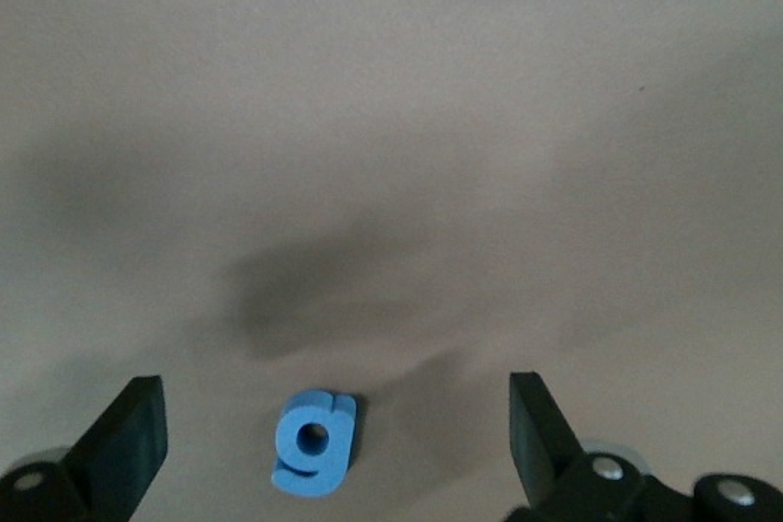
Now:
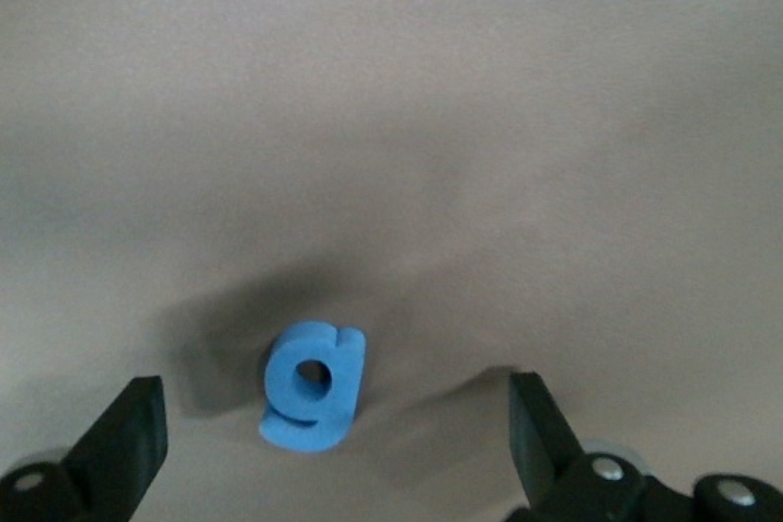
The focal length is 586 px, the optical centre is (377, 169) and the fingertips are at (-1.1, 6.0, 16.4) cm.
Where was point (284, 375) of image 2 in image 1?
[291, 435]
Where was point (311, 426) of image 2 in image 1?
[313, 476]
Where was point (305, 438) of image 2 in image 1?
[309, 486]
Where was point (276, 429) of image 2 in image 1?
[284, 479]
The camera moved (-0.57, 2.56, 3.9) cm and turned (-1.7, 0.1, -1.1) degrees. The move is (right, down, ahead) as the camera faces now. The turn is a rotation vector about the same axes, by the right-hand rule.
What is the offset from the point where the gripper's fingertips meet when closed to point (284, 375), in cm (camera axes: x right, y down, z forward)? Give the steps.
Same point in image 1: (291, 435)
Lens distortion: small
Without the rotation = (291, 435) rotated by (1.7, -0.1, 1.1) degrees = (286, 413)
Parallax in y = 413 - 375 = 38 px
Pixels from centre = 413 - 169 = 244 px
Depth = (focal length * move down - pixels from centre * move ahead) / parallax = (586 * 2.56 - 244 * 3.9) / 38 = (1500.16 - 951.6) / 38 = 548.56 / 38 = 14.4 cm
Right of the camera = (x - centre x) * depth / focal length = (284 - 377) * 14.4 / 586 = -2.3 cm
Down from the camera = (y - centre y) * depth / focal length = (375 - 169) * 14.4 / 586 = 5.1 cm
Offset = (right, down, depth) - fingertips = (-2.3, 5.1, 14.4) - (-1.1, 6.0, 16.4) = (-1.2, -0.9, -2.0) cm
Between the fingers? maybe
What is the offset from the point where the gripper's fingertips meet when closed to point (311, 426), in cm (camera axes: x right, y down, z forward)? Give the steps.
Same point in image 1: (313, 476)
Lens distortion: small, but the parallax is too slight for a reliable depth
Depth by eye: about 14.7 cm
Right of the camera = (x - centre x) * depth / focal length = (311 - 377) * 14.7 / 586 = -1.7 cm
Down from the camera = (y - centre y) * depth / focal length = (426 - 169) * 14.7 / 586 = 6.4 cm
Offset = (right, down, depth) - fingertips = (-1.7, 6.4, 14.7) - (-1.1, 6.0, 16.4) = (-0.6, 0.4, -1.7) cm
Between the fingers? yes
